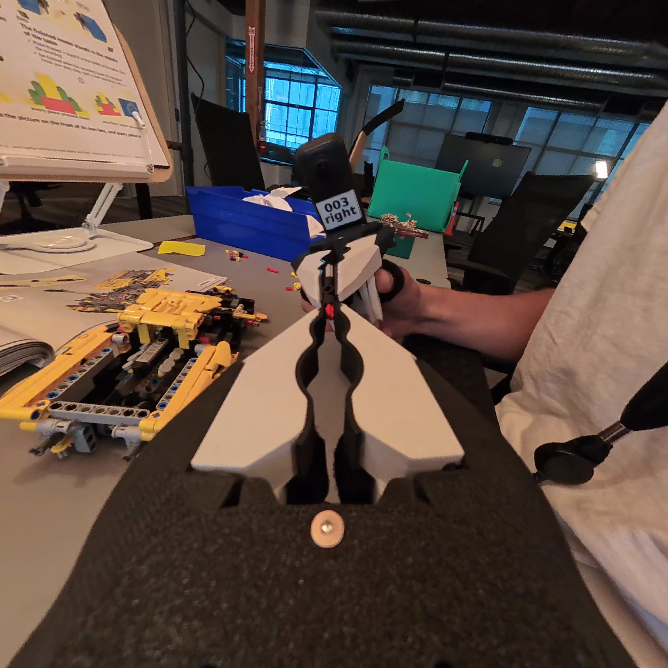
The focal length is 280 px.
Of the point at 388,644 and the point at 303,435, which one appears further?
the point at 303,435

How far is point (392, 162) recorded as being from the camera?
1.324 m

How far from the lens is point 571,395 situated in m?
0.242

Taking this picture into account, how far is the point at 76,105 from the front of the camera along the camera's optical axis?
38.3 cm

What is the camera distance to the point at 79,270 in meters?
0.404

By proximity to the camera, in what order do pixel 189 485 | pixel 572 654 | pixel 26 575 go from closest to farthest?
pixel 572 654 < pixel 189 485 < pixel 26 575

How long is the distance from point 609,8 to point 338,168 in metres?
5.743

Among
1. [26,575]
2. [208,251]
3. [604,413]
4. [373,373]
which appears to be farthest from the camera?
[208,251]

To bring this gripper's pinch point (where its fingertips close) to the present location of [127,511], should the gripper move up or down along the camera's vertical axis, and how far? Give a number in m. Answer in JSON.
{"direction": "down", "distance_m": 0.050}

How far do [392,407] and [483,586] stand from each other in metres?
0.040

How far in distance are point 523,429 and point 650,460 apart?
0.326 feet

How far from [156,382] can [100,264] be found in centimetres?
34.5

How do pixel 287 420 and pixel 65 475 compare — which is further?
pixel 65 475

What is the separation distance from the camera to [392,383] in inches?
3.41

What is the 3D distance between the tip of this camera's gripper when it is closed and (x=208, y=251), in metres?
0.512

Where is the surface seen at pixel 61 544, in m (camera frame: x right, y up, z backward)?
(-0.142, -0.110, -0.146)

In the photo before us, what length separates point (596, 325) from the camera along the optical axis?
0.232m

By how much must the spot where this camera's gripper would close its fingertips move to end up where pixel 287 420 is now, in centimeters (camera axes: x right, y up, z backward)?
(-1.2, -3.7, 7.8)

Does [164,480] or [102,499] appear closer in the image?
[164,480]

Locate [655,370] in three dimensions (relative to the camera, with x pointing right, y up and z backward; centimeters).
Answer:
(21.2, -2.4, -18.5)

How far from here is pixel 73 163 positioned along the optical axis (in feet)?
1.189

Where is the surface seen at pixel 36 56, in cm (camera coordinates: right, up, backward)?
(-36.9, 34.4, -34.7)

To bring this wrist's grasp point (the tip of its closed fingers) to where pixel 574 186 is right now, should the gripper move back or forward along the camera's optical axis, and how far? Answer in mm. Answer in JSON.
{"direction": "forward", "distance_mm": 815}

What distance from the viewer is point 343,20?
429.4 cm

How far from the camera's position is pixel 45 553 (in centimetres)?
14.2

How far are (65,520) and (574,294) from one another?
409 millimetres

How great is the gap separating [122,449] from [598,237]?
40.9 cm
